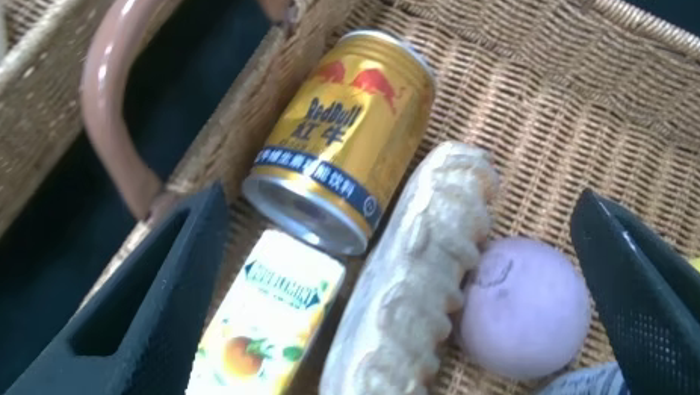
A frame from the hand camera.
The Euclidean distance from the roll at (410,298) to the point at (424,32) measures 7.4 inches.
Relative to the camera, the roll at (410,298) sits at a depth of 7.6 inches.
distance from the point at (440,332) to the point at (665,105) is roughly 8.0 inches
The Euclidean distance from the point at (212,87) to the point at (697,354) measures 10.7 inches.
